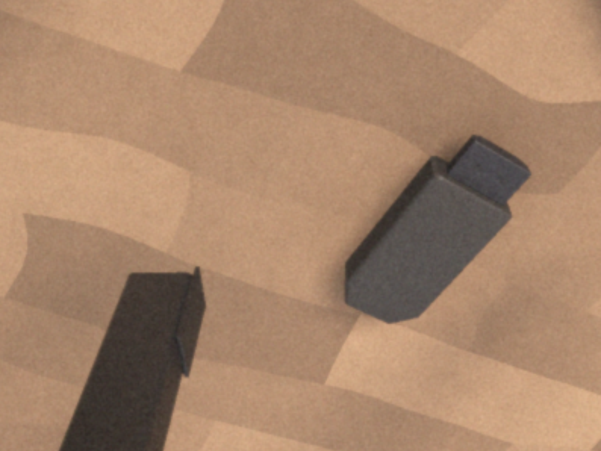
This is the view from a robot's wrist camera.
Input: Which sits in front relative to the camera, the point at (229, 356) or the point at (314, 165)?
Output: The point at (314, 165).
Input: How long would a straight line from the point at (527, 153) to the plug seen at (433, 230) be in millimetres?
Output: 25 mm.
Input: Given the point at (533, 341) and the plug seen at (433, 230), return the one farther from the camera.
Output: The point at (533, 341).
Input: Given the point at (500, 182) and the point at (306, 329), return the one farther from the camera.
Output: The point at (306, 329).
